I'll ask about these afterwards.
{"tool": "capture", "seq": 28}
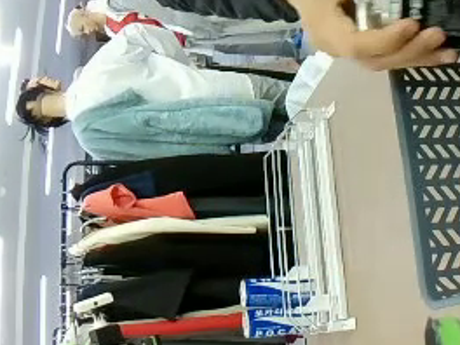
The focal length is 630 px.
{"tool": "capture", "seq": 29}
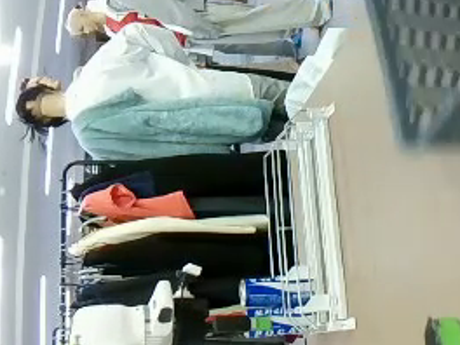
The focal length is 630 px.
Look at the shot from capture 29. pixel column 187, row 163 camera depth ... 2.08 metres
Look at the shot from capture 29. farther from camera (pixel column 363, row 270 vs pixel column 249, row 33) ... pixel column 249, row 33
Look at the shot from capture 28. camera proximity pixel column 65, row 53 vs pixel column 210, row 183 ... pixel column 210, row 183
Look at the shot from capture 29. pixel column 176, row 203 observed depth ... 1.95 metres
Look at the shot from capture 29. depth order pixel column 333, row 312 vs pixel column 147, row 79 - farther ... pixel column 147, row 79
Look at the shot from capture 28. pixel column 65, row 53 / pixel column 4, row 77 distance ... 0.80 metres
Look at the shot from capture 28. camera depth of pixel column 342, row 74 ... 1.14 metres
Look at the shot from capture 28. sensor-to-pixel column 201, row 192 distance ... 2.05 metres
